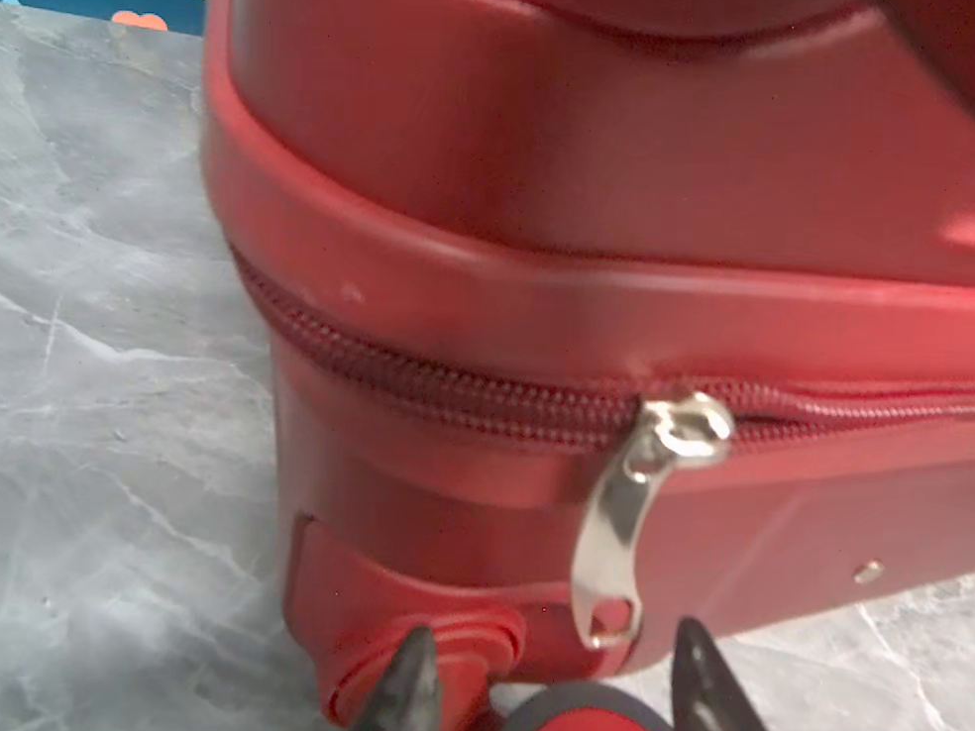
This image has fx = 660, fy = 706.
(1) how do i move the hand so it points straight at the silver zip slider, left/right and up/down
[a] right: 1.7 cm, up: 2.8 cm [b] right: 1.7 cm, down: 2.8 cm
Solution: a
(2) Determine the axial distance between the fingertips and the silver zip slider. Give it in centimeters.
Solution: 1.1 cm
